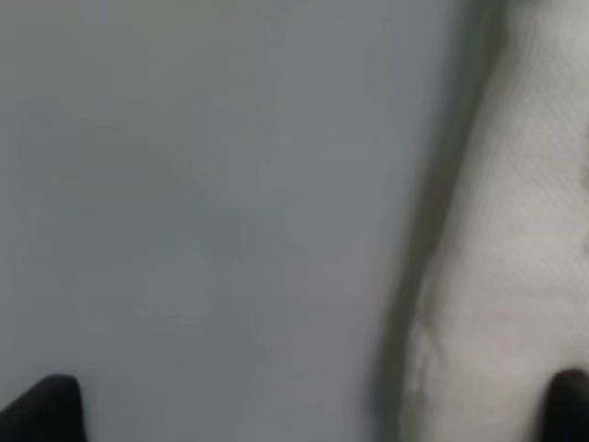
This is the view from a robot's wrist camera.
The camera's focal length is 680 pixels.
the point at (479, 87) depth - 4.1 in
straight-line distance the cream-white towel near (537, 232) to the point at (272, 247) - 1.6 in
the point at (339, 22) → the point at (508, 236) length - 1.6 in
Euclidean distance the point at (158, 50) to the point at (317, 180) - 1.3 in
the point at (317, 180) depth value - 4.3 in
